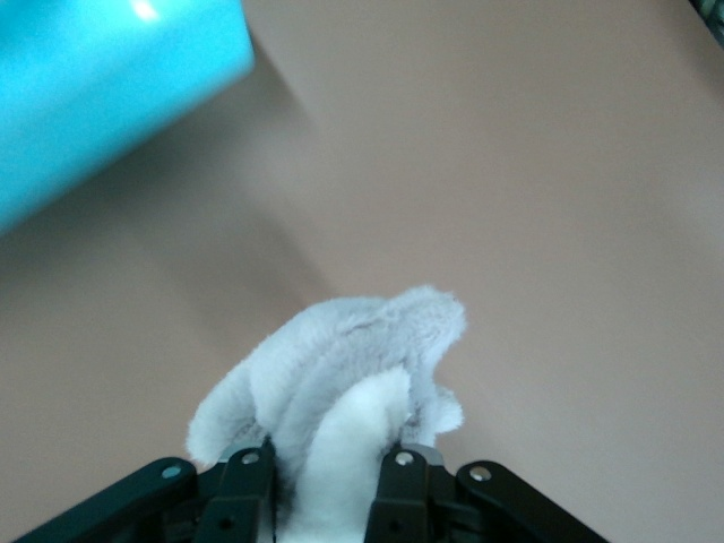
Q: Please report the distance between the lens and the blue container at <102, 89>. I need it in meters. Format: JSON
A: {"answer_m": 0.259}
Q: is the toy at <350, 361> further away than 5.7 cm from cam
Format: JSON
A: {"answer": true}
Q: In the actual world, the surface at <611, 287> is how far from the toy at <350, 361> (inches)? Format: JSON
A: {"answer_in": 11.6}
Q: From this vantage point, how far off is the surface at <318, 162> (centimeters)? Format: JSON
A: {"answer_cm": 33.3}
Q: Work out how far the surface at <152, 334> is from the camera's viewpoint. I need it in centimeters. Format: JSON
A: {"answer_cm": 32.9}
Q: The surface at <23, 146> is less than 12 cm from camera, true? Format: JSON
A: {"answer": false}
